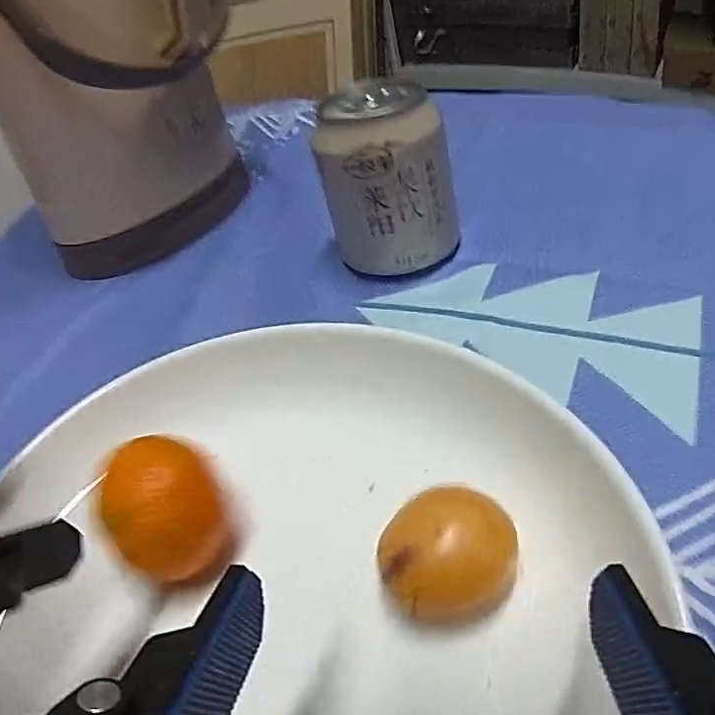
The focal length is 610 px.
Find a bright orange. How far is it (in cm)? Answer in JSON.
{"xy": [165, 506], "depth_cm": 17.2}
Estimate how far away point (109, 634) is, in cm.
18.6
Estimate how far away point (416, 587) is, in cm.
16.1
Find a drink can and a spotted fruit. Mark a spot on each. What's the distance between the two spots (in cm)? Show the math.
Drink can: pixel (385, 178), depth ~ 26.0 cm
Spotted fruit: pixel (446, 555), depth ~ 16.0 cm
Difference across the image ~ 14.8 cm
Depth difference = 26.0 - 16.0 = 10.0 cm
Straight-line distance = sqrt(difference across the image**2 + depth difference**2) = sqrt(14.8**2 + 10.0**2) = 17.9 cm
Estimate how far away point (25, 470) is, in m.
0.21
